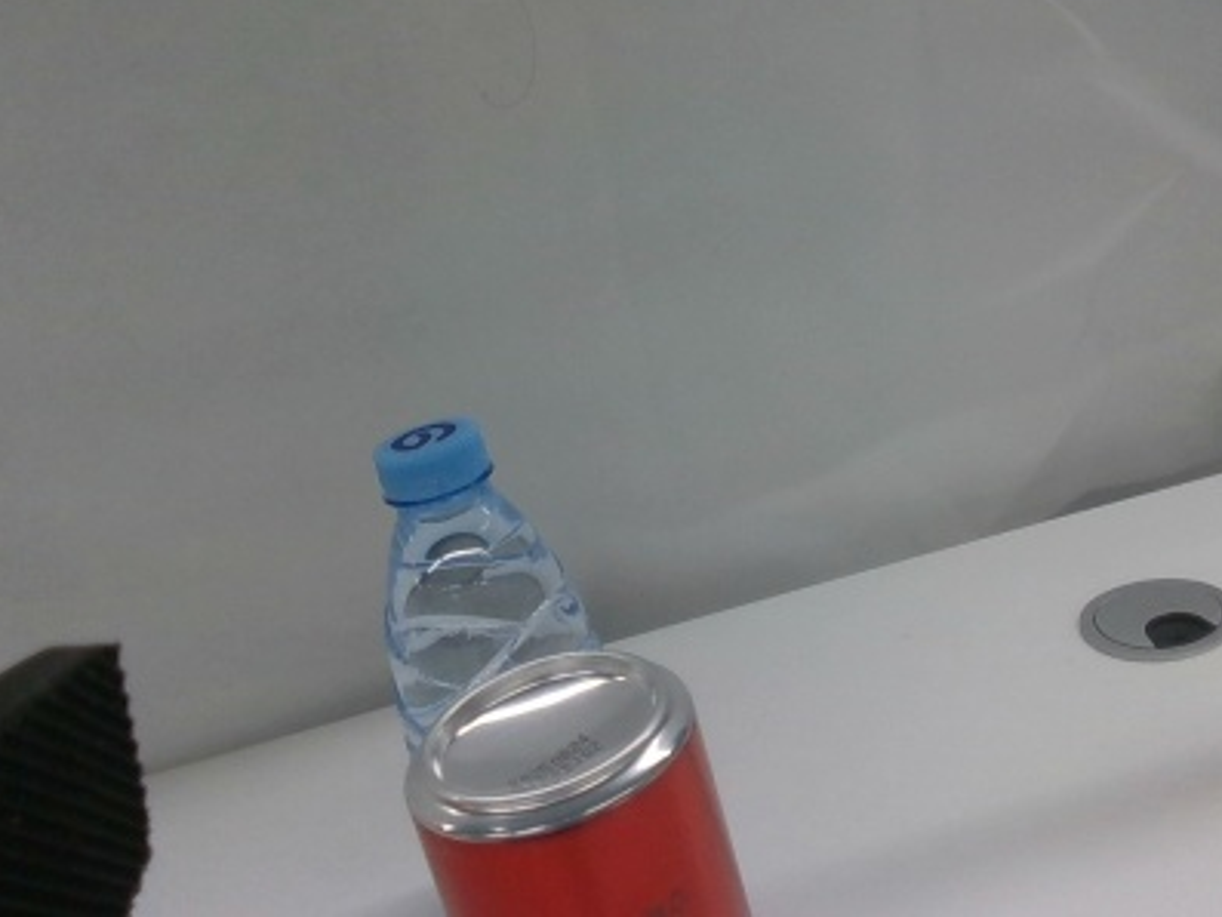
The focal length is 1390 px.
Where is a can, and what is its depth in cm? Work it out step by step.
Location: (561, 783)
Edges: (407, 784), (712, 784)
Size in the image = 712 − 407 = 305 px
True size ≈ 6.6 cm
Distance from the camera = focal length × true size ÷ size in the image = 1390 × 6.6 ÷ 305 = 30.1 cm
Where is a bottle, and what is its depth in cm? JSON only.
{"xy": [487, 610], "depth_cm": 40.5}
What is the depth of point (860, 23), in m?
0.58
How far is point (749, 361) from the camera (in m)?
0.60
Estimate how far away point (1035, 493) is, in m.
0.65
